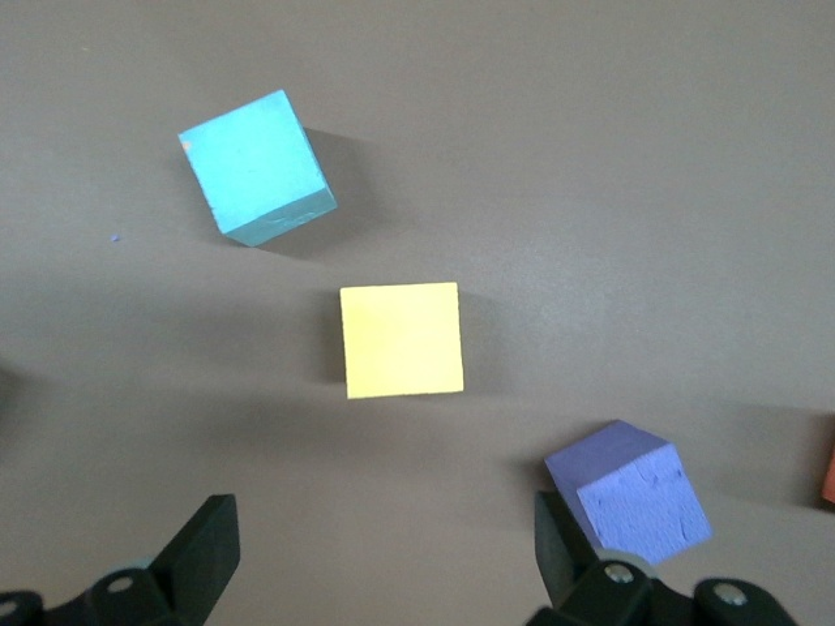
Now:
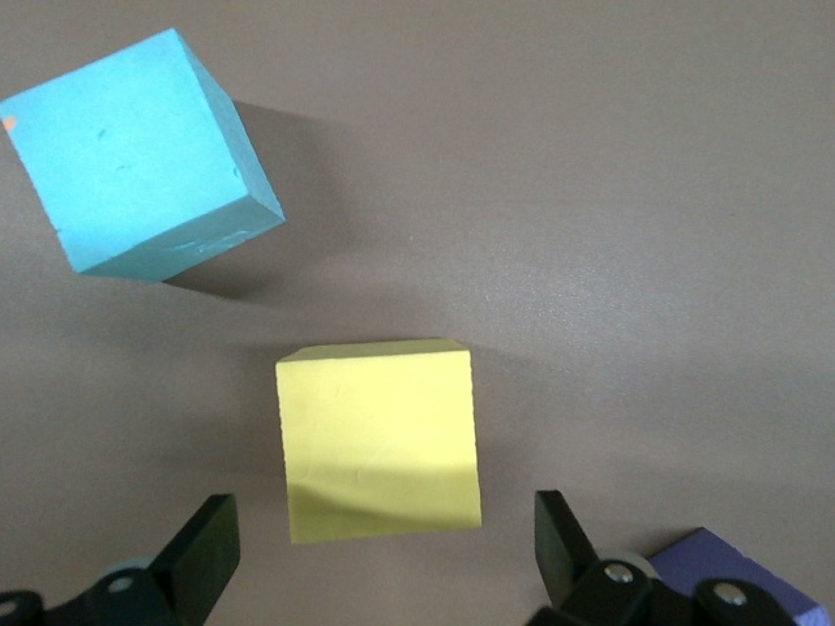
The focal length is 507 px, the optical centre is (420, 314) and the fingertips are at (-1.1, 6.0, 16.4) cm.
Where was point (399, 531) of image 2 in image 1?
[413, 391]
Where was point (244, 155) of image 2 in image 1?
[317, 164]
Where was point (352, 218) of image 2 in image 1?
[381, 206]
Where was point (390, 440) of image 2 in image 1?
[408, 335]
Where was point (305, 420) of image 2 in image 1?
[358, 322]
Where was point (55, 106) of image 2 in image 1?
[212, 135]
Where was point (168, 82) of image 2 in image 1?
[279, 121]
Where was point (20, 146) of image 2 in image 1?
[191, 158]
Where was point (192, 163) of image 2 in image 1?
[292, 169]
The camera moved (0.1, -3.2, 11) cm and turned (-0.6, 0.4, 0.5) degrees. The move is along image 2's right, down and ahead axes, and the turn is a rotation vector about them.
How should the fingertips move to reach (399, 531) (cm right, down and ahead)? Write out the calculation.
In image 1: (413, 391)
Lens distortion: small
With the camera's turn undone = (413, 391) rotated by (0.6, -0.4, -0.5) degrees = (410, 386)
Shift in y = 386 − 531 = -145 px
Pixels from centre = 386 − 314 = 72 px
Depth = (focal length × move down − pixels from centre × move ahead) ÷ shift = (507 × (-3.2) − 72 × 11) ÷ (-145) = (-1622.4 − 792) ÷ (-145) = -2414.4 ÷ (-145) = 16.7 cm
Right of the camera = (x − centre x) × depth ÷ focal length = (399 − 420) × 16.7 ÷ 507 = -0.7 cm
Down from the camera = (y − centre y) × depth ÷ focal length = (531 − 314) × 16.7 ÷ 507 = 7.1 cm
Offset = (right, down, depth) − fingertips = (-0.7, 7.1, 16.7) − (-1.1, 6.0, 16.4) = (0.4, 1.1, 0.3) cm
Between the fingers? maybe
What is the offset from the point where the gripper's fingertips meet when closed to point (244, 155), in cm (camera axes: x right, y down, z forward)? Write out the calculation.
In image 1: (317, 164)
Lens distortion: small
With the camera's turn undone = (317, 164) rotated by (0.6, -0.4, -0.5) degrees = (312, 159)
Shift in x = 312 − 244 = 68 px
Pixels from centre = 312 − 420 = -108 px
Depth = (focal length × move right − pixels from centre × move ahead) ÷ shift = (507 × 0.1 − (-108) × 11) ÷ 68 = (50.7 − (-1188)) ÷ 68 = 1238.7 ÷ 68 = 18.2 cm
Right of the camera = (x − centre x) × depth ÷ focal length = (244 − 420) × 18.2 ÷ 507 = -6.3 cm
Down from the camera = (y − centre y) × depth ÷ focal length = (155 − 314) × 18.2 ÷ 507 = -5.7 cm
Offset = (right, down, depth) − fingertips = (-6.3, -5.7, 18.2) − (-1.1, 6.0, 16.4) = (-5.2, -11.7, 1.8) cm
Between the fingers? no
